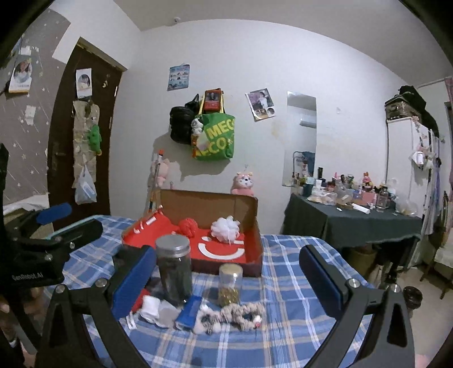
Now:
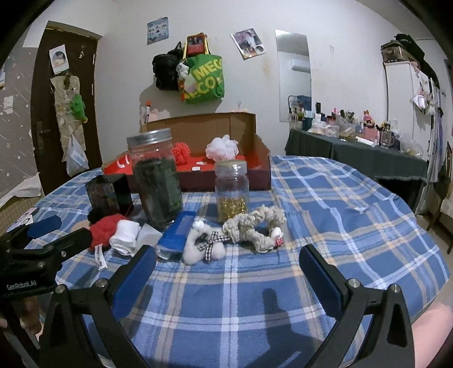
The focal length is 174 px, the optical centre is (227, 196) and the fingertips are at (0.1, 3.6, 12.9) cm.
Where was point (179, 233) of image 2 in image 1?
[192, 315]
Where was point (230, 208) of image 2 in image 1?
[227, 297]
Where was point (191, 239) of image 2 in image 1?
[198, 318]
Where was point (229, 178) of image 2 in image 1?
[228, 275]
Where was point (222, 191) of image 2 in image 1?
[222, 283]
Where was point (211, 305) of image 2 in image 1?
[209, 360]
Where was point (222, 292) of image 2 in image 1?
[217, 354]
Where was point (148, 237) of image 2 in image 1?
[166, 310]
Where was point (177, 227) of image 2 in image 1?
[189, 310]
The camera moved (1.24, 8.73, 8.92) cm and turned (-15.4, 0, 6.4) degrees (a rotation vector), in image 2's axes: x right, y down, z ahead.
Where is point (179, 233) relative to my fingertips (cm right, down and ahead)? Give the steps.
In image 1: (192, 315)
Lens distortion: too large to triangulate
Depth by eye ≈ 17.8 cm
Right of the camera = (x - centre x) × depth / focal length = (179 - 227) × 17.8 / 174 = -4.9 cm
Down from the camera = (y - centre y) × depth / focal length = (233 - 196) × 17.8 / 174 = 3.8 cm
Offset = (right, down, depth) - fingertips = (-4.9, 3.8, 17.8) - (0.1, 3.6, 12.9) = (-5.0, 0.2, 4.9) cm
Between the fingers? no
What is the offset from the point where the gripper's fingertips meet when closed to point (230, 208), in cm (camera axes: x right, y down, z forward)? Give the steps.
In image 1: (227, 297)
Lens distortion: too large to triangulate
Depth by eye ≈ 22.0 cm
Right of the camera = (x - centre x) × depth / focal length = (230 - 227) × 22.0 / 174 = 0.4 cm
Down from the camera = (y - centre y) × depth / focal length = (208 - 196) × 22.0 / 174 = 1.5 cm
Offset = (right, down, depth) - fingertips = (0.4, 1.5, 22.0) - (0.1, 3.6, 12.9) = (0.3, -2.1, 9.1) cm
Between the fingers? no
